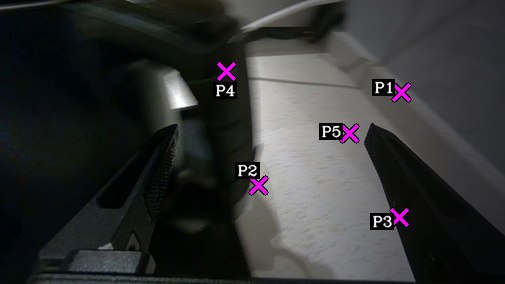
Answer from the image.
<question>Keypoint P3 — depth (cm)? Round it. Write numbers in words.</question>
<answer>Nine centimetres.</answer>
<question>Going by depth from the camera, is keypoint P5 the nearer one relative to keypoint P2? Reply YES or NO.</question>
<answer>NO.</answer>
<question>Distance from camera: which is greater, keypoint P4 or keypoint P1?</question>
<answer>Keypoint P1.</answer>
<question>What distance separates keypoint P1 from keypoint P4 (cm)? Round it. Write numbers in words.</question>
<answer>Thirty-three centimetres.</answer>
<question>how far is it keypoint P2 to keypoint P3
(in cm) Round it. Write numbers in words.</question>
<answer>Seventeen centimetres.</answer>
